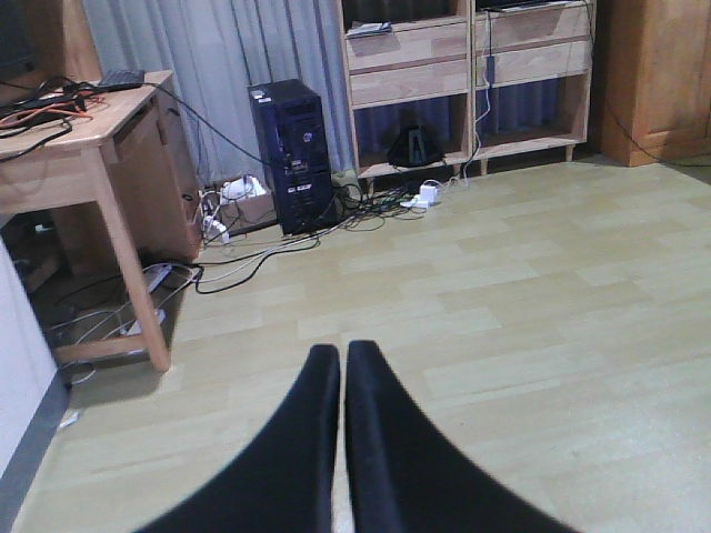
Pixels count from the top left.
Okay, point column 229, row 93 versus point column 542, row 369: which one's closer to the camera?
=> point column 542, row 369
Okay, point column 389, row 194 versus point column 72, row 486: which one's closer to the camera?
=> point column 72, row 486
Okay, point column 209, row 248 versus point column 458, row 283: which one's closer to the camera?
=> point column 458, row 283
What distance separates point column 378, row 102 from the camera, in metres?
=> 2.58 m
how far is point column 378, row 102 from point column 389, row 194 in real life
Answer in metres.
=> 0.45 m
